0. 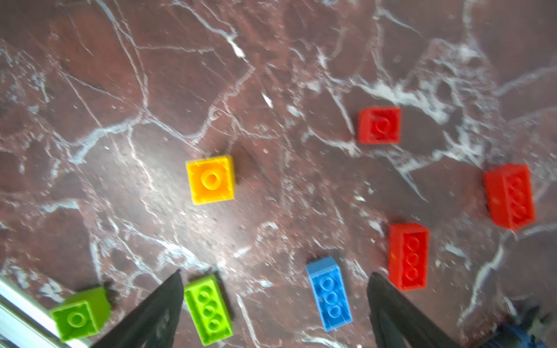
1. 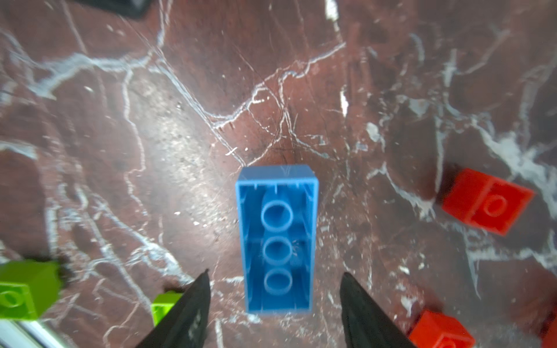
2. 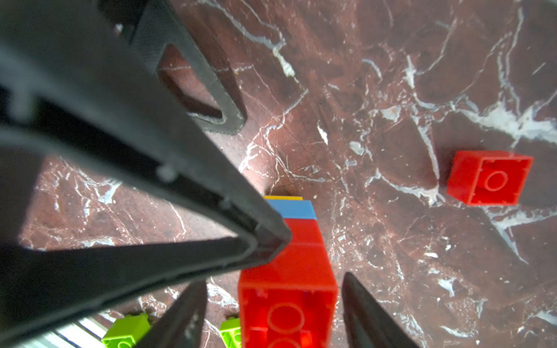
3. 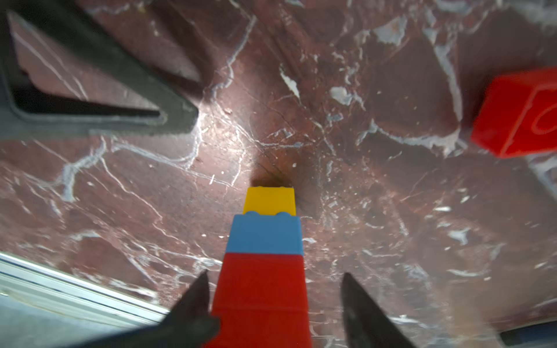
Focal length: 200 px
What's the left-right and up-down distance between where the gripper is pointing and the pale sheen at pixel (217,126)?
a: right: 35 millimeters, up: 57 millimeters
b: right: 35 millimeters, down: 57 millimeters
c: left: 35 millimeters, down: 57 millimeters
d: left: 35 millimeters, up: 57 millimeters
d
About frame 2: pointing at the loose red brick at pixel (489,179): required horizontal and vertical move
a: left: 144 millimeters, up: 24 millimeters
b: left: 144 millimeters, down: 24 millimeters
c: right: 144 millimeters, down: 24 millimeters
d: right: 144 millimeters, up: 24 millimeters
d
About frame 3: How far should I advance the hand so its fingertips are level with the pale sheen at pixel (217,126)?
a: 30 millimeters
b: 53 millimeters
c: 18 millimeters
b
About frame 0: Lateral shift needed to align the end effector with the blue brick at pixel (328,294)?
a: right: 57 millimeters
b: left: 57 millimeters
a
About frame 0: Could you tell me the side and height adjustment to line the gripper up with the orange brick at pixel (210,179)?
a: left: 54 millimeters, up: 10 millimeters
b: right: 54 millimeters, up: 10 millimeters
a
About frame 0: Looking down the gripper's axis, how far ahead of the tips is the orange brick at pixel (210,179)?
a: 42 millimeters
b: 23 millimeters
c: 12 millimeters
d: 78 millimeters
d
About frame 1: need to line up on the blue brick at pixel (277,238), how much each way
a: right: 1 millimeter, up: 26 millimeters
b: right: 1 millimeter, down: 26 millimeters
a
